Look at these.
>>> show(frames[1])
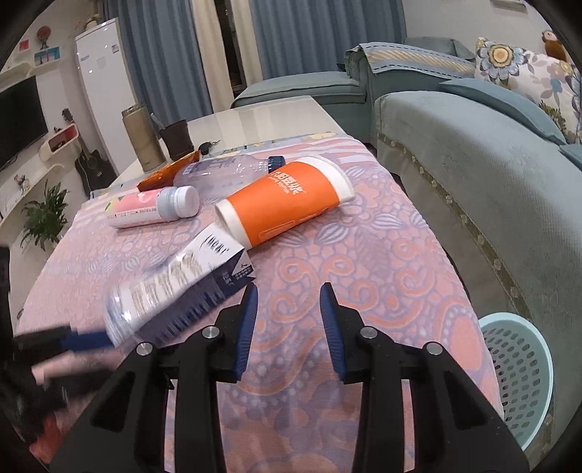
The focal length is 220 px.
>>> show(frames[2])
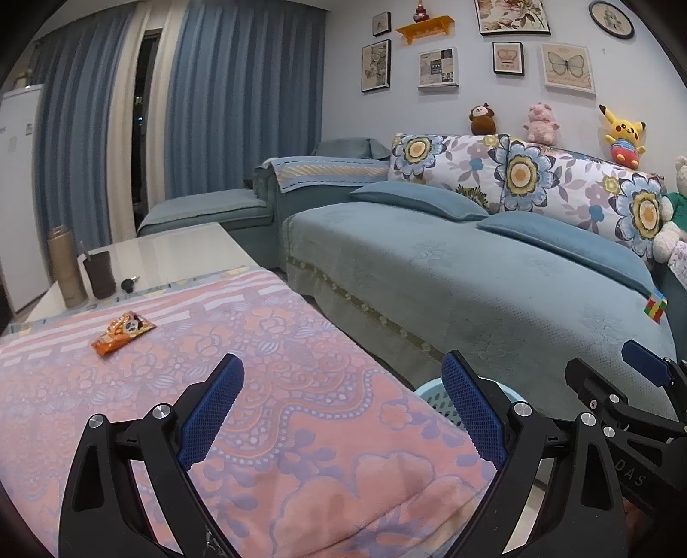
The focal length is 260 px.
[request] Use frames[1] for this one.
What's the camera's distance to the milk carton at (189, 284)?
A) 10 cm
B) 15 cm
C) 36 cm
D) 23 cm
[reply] B
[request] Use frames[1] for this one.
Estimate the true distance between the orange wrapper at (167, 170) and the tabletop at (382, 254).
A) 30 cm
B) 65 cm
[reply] A
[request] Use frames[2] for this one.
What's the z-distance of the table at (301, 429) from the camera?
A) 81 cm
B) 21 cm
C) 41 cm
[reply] B
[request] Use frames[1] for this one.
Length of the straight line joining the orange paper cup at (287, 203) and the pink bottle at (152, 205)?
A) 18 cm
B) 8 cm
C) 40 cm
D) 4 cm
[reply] A
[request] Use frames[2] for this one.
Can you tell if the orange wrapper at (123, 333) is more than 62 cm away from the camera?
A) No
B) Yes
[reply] A
